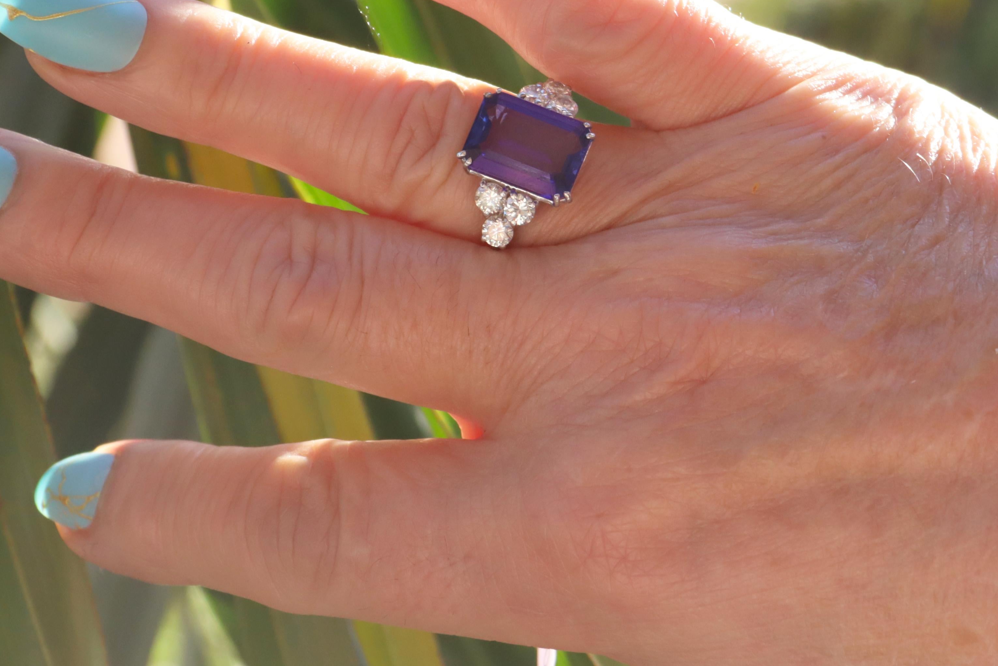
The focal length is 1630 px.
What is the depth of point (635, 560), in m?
0.168
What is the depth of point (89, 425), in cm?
19.9
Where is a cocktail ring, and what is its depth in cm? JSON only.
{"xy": [523, 155], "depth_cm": 17.4}
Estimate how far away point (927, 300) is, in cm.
17.3
